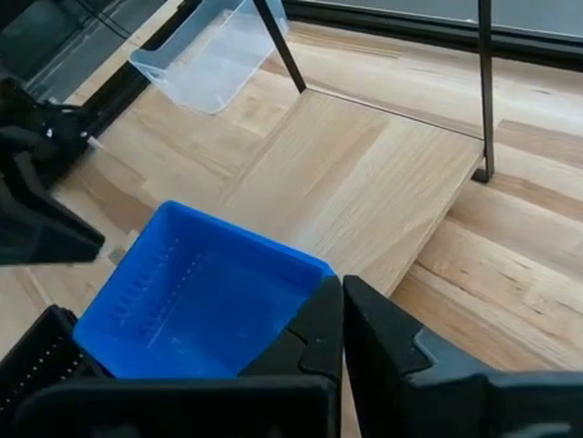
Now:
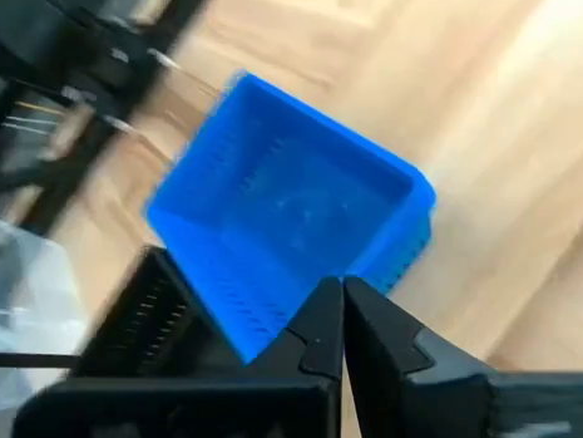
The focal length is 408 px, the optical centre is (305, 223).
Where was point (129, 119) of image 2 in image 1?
[50, 191]
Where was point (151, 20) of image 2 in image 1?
[83, 105]
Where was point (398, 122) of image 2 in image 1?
[270, 216]
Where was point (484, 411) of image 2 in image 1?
on the gripper
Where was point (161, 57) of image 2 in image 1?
[88, 138]
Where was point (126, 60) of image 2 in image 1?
[54, 139]
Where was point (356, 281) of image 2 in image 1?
on the gripper
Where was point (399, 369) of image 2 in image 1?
on the gripper
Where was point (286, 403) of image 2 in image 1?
on the gripper
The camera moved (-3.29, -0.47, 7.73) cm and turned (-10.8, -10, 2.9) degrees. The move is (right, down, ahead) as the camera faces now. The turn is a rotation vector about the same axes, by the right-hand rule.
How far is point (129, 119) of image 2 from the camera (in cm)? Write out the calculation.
Match in image 1: (50, 191)
Lens distortion: small
Without the rotation = (50, 191) rotated by (10.8, 10, -2.9) degrees = (132, 128)
Shift in y = 128 − 119 = 9 px, too small to triangulate
Estimated depth ≈ 57.3 cm
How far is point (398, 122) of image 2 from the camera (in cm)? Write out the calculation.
Match in image 1: (270, 216)
Lens distortion: small
Without the rotation = (270, 216) rotated by (10.8, 10, -2.9) degrees = (339, 138)
Shift in x = 339 − 398 = -59 px
Pixels from centre = 339 − 305 = 34 px
Depth = (focal length × move right − pixels from centre × move ahead) ÷ shift = (408 × (-3.29) − 34 × 7.73) ÷ (-59) = (-1342.32 − 262.82) ÷ (-59) = -1605.14 ÷ (-59) = 27.2 cm
